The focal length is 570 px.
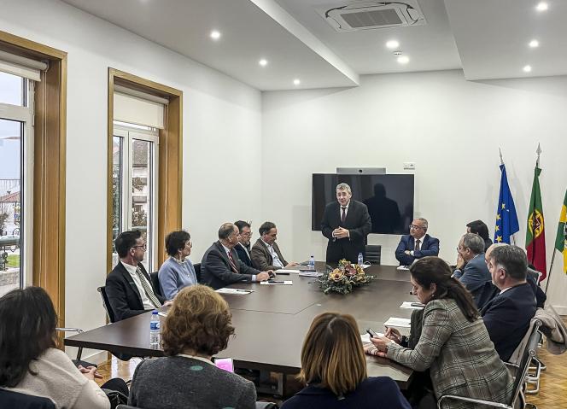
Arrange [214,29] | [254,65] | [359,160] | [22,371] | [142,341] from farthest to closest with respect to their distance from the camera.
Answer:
[359,160]
[254,65]
[214,29]
[142,341]
[22,371]

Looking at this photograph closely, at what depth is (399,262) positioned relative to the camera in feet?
26.0

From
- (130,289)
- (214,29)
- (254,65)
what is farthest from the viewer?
(254,65)

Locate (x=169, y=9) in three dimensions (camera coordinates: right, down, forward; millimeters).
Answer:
(-1022, -1746, 5086)

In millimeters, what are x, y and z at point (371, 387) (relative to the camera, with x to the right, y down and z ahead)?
(300, 620, 1923)

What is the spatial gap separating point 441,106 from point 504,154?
1.11 metres

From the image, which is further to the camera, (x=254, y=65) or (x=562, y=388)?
(x=254, y=65)

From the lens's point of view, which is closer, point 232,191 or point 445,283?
point 445,283

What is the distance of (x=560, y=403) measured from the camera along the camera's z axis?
14.4 ft

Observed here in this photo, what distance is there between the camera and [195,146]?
719 centimetres

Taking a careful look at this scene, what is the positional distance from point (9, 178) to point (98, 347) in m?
2.31

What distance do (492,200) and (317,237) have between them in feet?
8.65

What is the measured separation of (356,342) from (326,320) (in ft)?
0.41

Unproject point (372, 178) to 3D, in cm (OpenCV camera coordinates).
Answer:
(131, -39, 832)

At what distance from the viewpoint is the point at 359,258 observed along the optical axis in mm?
6328

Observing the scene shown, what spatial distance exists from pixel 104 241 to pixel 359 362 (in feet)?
13.4

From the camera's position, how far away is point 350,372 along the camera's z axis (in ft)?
6.16

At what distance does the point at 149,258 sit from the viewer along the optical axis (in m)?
6.88

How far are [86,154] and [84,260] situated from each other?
0.98 metres

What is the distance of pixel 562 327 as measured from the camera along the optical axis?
318 centimetres

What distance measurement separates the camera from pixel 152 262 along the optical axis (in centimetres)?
689

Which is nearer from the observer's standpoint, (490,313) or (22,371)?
(22,371)

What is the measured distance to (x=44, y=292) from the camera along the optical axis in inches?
83.2
